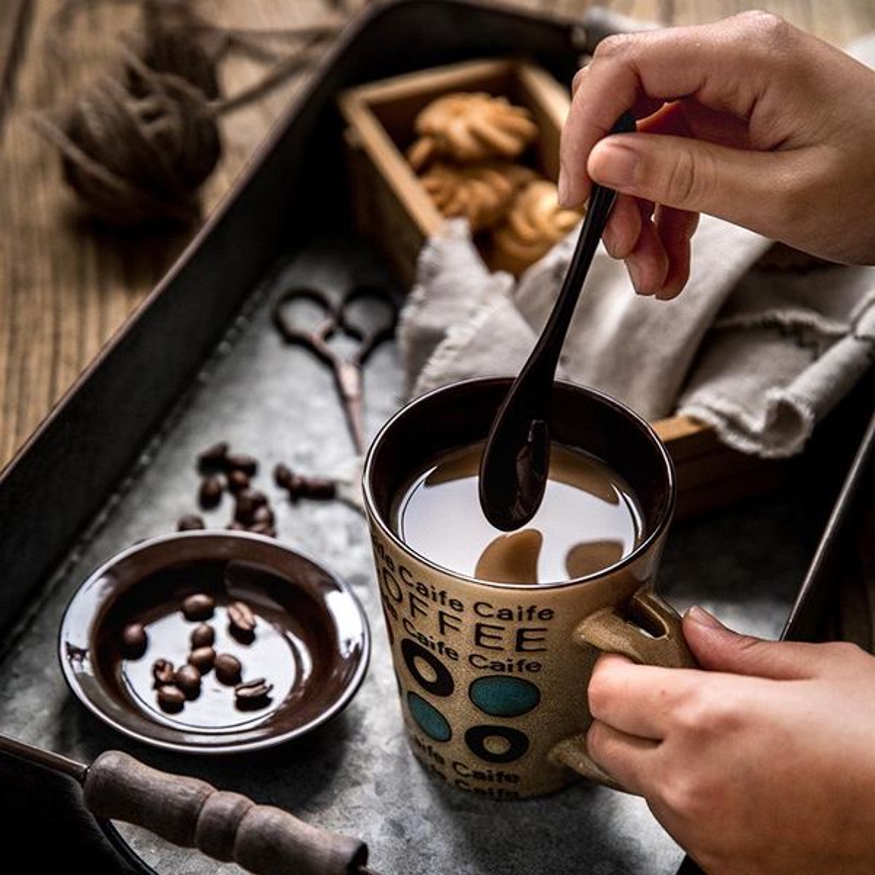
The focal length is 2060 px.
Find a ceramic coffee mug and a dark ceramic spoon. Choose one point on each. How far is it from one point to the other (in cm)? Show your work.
Ceramic coffee mug: pixel (514, 632), depth ≈ 54.4 cm
Dark ceramic spoon: pixel (535, 385), depth ≈ 57.8 cm
Difference across the image ≈ 6.6 cm
Depth difference = 57.8 − 54.4 = 3.4 cm
Distance = √(difference across the image² + depth difference²) = √(6.6² + 3.4²) = 7.4 cm
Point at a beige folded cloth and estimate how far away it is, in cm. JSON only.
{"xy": [654, 343], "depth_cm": 69.7}
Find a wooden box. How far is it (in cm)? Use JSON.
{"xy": [417, 222], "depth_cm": 75.9}
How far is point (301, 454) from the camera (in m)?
0.725
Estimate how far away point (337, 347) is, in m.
0.772
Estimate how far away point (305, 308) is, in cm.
79.3
